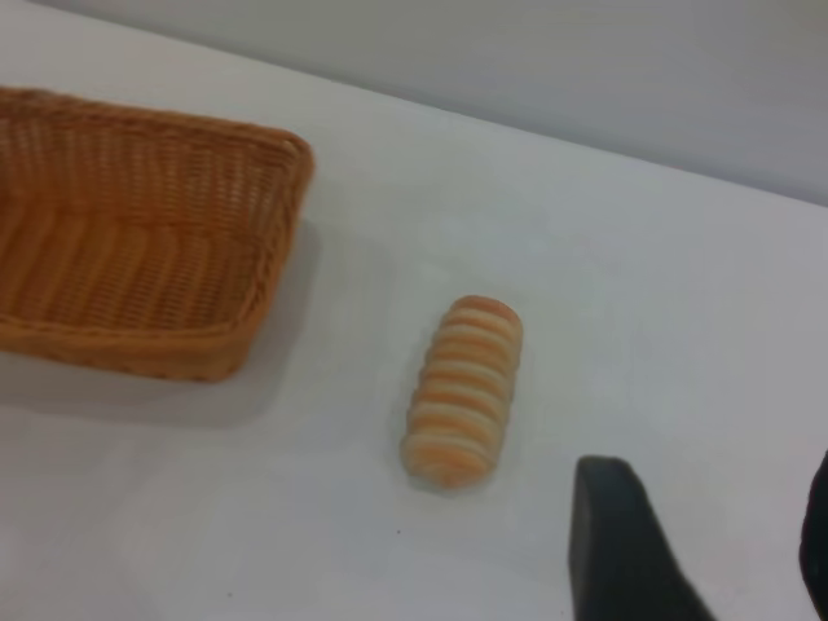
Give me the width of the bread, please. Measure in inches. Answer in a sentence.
I'd put it at 2.5 inches.
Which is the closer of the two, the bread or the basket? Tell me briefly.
the bread
